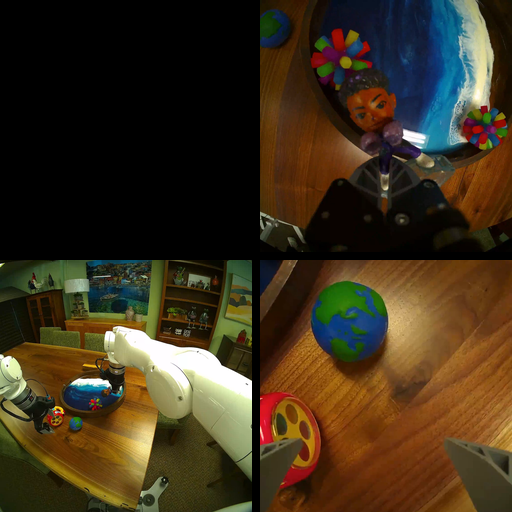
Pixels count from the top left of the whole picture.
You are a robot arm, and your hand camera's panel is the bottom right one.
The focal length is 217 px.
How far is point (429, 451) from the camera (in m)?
0.208
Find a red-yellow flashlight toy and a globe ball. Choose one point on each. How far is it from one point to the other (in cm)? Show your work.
Red-yellow flashlight toy: pixel (263, 433), depth ≈ 14.3 cm
Globe ball: pixel (350, 321), depth ≈ 15.2 cm
Difference across the image ≈ 9.7 cm
Depth difference = 15.2 − 14.3 = 0.9 cm
Total distance = √(difference across the image² + depth difference²) = √(9.7² + 0.9²) = 9.7 cm
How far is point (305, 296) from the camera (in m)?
0.216
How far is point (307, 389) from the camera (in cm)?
21.8
